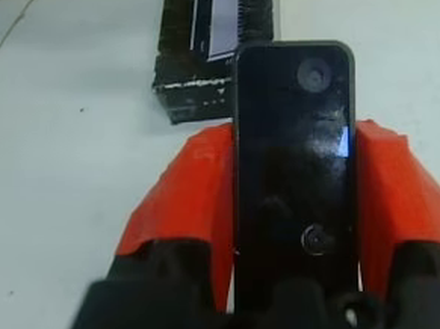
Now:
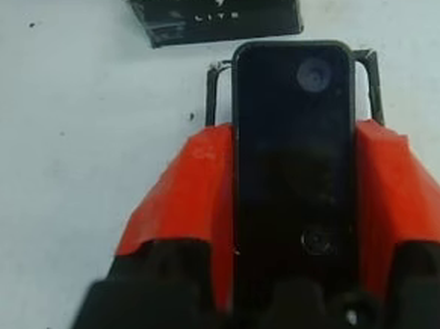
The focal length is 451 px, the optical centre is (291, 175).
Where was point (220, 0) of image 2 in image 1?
[221, 90]
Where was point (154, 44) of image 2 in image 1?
[173, 122]
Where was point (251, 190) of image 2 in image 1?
moved
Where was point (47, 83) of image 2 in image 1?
[91, 154]
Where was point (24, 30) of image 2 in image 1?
[75, 114]
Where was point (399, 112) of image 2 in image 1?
hidden
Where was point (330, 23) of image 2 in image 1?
hidden
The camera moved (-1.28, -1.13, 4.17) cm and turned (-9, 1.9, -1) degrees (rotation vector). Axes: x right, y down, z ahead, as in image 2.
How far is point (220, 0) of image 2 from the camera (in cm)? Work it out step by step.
Match in image 1: (221, 90)
Lens distortion: small
Corrected for the turn = (221, 90) rotated by (9, -1.9, 1) degrees = (204, 12)
Parallax in x = 204 - 220 = -16 px
Pixels from centre = 204 - 291 = -87 px
Depth = (focal length × move right - pixels from centre × move ahead) / parallax = (451 × (-1.28) - (-87) × 4.17) / (-16) = (-577.28 - (-362.79)) / (-16) = -214.49 / (-16) = 13.4 cm
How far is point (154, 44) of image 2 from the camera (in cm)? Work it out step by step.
Match in image 1: (173, 122)
Lens distortion: small
Corrected for the turn = (173, 122) rotated by (9, -1.9, 1) degrees = (154, 45)
Parallax in y = 45 - 44 = 1 px, too small to triangulate
Depth by eye ≈ 15.9 cm
